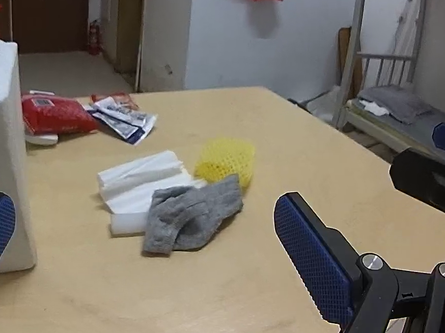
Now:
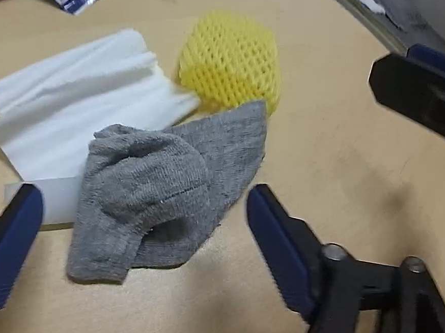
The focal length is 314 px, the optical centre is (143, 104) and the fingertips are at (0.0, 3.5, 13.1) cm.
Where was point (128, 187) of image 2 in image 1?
[171, 205]
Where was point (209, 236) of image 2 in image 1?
[213, 238]
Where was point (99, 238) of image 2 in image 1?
[158, 230]
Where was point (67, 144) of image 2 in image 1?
[139, 202]
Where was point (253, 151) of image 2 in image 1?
[232, 197]
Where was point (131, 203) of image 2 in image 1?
[172, 212]
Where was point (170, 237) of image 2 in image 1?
[192, 233]
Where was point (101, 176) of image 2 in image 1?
[158, 206]
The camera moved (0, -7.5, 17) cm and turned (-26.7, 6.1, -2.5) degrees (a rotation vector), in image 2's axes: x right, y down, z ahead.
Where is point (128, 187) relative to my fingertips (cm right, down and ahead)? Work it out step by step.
Same point in image 1: (171, 205)
Lens distortion: small
Corrected for the turn = (171, 205) rotated by (26.7, -6.1, 2.5) degrees = (135, 55)
Disparity in y = 55 - 187 = -132 px
Pixels from centre = 55 - 104 = -49 px
Depth = (focal length * move down - pixels from centre * move ahead) / disparity = (314 * (-7.5) - (-49) * 17) / (-132) = (-2355 - (-833)) / (-132) = -1522 / (-132) = 11.5 cm
Right of the camera = (x - centre x) * depth / focal length = (128 - 143) * 11.5 / 314 = -0.5 cm
Down from the camera = (y - centre y) * depth / focal length = (187 - 104) * 11.5 / 314 = 3.0 cm
Offset = (right, down, depth) - fingertips = (-0.5, 3.0, 11.5) - (0.0, 3.5, 13.1) = (-0.5, -0.5, -1.6) cm
Is that point where the fingertips would close? yes
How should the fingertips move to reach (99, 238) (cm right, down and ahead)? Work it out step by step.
Same point in image 1: (158, 230)
Lens distortion: significant, but it mostly cancels in the depth
Corrected for the turn = (158, 230) rotated by (26.7, -6.1, 2.5) degrees = (122, 77)
Disparity in y = 77 - 238 = -161 px
Pixels from centre = 77 - 104 = -27 px
Depth = (focal length * move down - pixels from centre * move ahead) / disparity = (314 * (-7.5) - (-27) * 17) / (-161) = (-2355 - (-459)) / (-161) = -1896 / (-161) = 11.8 cm
Right of the camera ~ -1.8 cm
Down from the camera ~ 5.4 cm
Offset = (right, down, depth) - fingertips = (-1.8, 5.4, 11.8) - (0.0, 3.5, 13.1) = (-1.8, 1.9, -1.3) cm
Is that point where the fingertips would close? maybe
